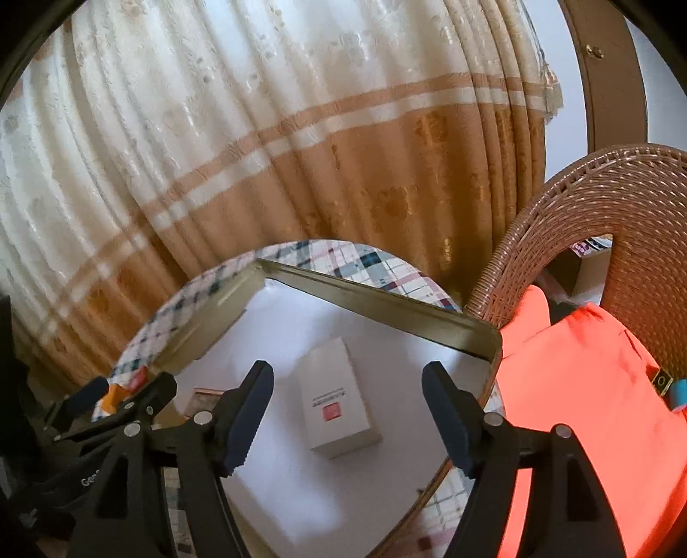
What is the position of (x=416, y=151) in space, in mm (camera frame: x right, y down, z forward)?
(151, -312, 497)

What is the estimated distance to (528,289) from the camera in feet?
0.997

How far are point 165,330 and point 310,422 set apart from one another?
357 mm

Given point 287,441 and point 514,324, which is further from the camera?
point 514,324

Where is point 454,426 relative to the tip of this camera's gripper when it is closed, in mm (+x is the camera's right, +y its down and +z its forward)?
(34, 6, -56)

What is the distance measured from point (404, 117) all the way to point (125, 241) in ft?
2.299

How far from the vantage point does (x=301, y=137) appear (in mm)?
386

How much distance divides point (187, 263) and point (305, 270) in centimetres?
38.2

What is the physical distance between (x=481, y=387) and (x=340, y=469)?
10.7 cm

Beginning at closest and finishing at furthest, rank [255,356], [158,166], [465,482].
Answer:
[465,482] → [255,356] → [158,166]

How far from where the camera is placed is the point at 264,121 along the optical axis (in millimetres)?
385

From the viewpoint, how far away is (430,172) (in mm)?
547

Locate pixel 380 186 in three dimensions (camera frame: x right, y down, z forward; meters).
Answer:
(0.073, -0.237, 0.533)

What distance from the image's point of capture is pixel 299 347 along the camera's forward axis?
242mm

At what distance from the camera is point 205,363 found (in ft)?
0.894

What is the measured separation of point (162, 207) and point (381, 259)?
1.412ft

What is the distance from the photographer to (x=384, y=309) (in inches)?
8.09

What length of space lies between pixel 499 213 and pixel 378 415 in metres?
0.555

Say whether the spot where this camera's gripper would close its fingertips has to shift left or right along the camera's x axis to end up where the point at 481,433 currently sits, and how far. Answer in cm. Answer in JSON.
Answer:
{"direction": "right", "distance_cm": 4.1}

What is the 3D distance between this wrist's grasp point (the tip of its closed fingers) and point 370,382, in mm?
68

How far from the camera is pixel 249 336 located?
0.281 meters

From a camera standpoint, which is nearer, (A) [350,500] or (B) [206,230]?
(A) [350,500]

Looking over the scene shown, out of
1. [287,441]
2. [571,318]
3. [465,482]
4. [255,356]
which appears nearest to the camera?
[465,482]

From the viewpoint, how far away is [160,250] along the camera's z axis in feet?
1.530

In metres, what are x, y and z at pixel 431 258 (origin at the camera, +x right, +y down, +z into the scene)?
(0.230, -0.100, 0.683)

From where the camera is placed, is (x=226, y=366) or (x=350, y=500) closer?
(x=350, y=500)

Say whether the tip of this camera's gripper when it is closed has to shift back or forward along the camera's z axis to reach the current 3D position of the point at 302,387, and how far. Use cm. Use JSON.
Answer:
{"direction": "forward", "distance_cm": 4.7}
